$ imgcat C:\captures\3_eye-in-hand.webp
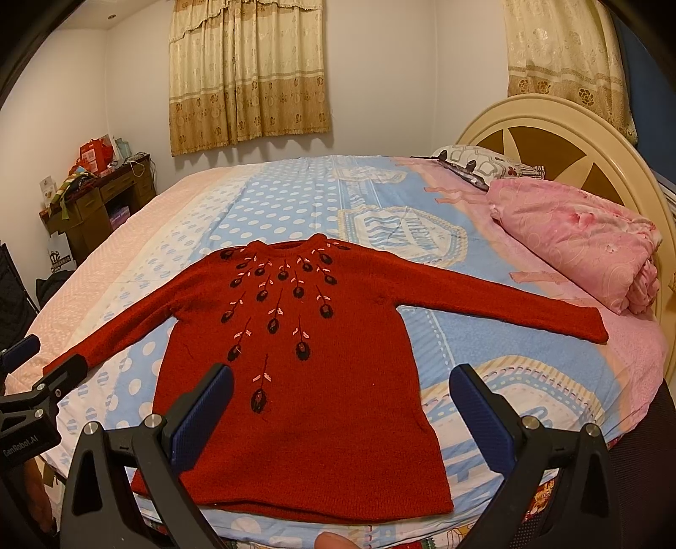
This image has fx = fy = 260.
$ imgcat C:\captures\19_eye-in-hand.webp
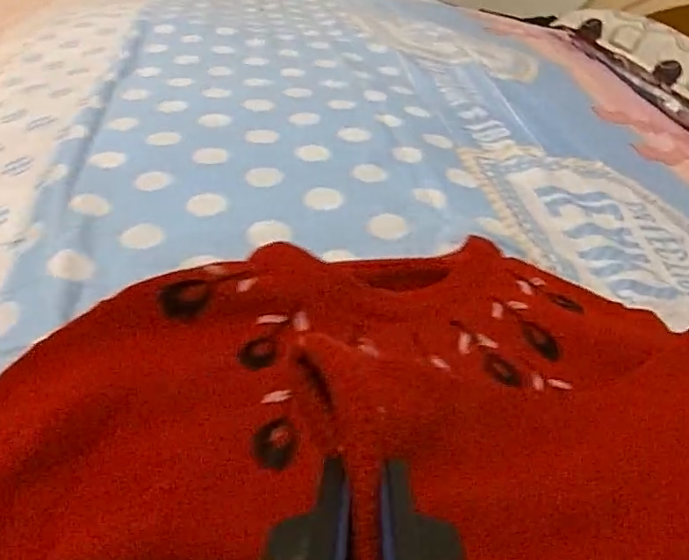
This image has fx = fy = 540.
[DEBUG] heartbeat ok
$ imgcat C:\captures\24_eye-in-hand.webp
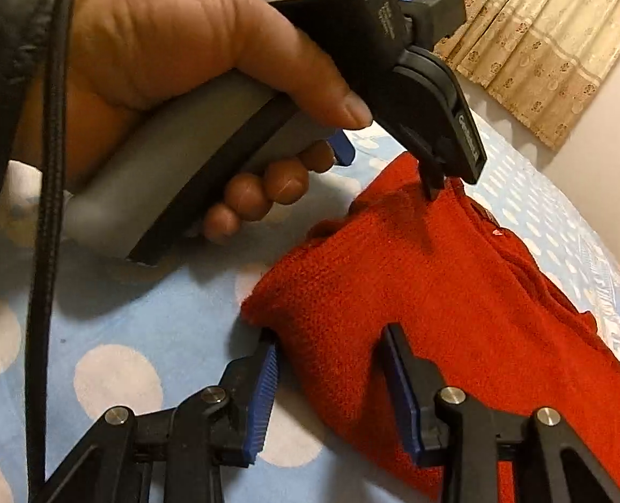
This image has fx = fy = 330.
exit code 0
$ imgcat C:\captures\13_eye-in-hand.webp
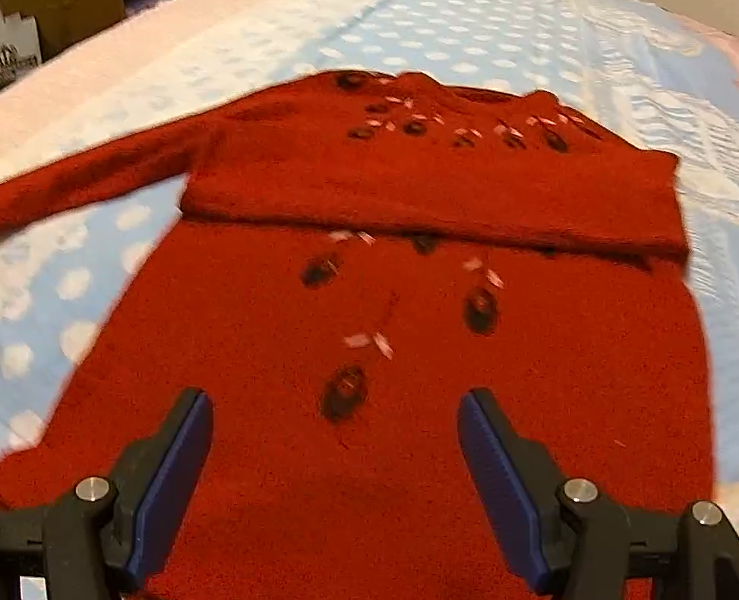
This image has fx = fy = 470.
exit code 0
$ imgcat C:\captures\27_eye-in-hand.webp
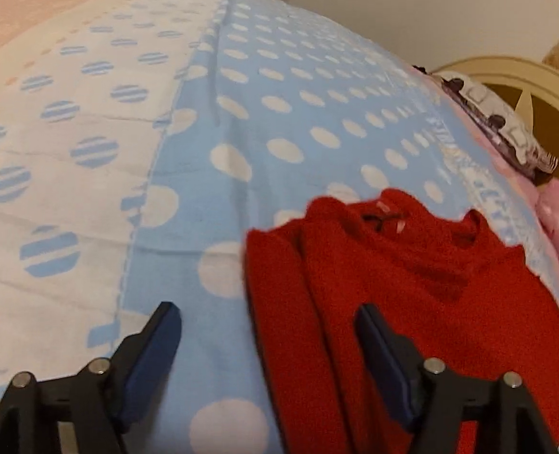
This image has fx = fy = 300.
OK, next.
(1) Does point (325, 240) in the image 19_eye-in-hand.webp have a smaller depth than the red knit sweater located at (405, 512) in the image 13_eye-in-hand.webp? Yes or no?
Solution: no
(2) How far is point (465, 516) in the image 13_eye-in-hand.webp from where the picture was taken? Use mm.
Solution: 186 mm
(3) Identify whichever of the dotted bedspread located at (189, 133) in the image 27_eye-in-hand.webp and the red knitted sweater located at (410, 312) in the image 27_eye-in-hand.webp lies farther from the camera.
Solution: the dotted bedspread
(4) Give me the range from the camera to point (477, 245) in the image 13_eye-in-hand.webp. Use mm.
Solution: 297 mm
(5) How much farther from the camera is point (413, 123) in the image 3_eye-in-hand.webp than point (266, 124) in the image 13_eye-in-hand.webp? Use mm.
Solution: 1595 mm
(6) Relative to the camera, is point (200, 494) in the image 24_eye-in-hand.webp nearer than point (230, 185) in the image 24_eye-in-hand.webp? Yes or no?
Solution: yes
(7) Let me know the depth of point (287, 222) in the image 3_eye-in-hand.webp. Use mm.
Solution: 672 mm
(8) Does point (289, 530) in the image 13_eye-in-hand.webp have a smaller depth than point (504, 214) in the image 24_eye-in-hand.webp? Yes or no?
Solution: yes
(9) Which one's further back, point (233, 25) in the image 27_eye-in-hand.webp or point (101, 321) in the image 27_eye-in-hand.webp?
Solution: point (233, 25) in the image 27_eye-in-hand.webp
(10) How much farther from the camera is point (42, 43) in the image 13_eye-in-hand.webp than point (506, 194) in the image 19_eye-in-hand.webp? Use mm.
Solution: 981 mm
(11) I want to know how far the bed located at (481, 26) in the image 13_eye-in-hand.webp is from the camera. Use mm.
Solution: 659 mm
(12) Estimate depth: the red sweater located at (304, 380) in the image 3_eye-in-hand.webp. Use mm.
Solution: 306 mm
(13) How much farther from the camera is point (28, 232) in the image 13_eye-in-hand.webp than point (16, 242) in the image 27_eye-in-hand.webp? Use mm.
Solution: 233 mm
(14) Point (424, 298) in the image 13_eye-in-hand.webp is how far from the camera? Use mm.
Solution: 270 mm
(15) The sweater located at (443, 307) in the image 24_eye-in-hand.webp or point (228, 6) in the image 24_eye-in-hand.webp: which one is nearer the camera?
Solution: point (228, 6) in the image 24_eye-in-hand.webp
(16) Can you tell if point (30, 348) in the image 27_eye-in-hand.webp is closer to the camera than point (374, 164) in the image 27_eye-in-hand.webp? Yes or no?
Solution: yes
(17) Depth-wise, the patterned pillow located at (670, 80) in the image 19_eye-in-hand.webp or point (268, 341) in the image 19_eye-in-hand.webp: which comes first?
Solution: point (268, 341) in the image 19_eye-in-hand.webp
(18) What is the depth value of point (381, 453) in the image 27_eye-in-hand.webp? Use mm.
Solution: 77 mm
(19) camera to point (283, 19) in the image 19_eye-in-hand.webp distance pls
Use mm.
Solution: 821 mm
